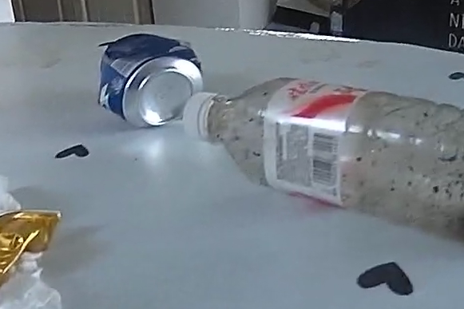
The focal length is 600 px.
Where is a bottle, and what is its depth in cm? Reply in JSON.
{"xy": [445, 170], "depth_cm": 26.6}
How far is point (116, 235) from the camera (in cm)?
33.0
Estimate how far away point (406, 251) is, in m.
0.28
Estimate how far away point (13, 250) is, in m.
0.29
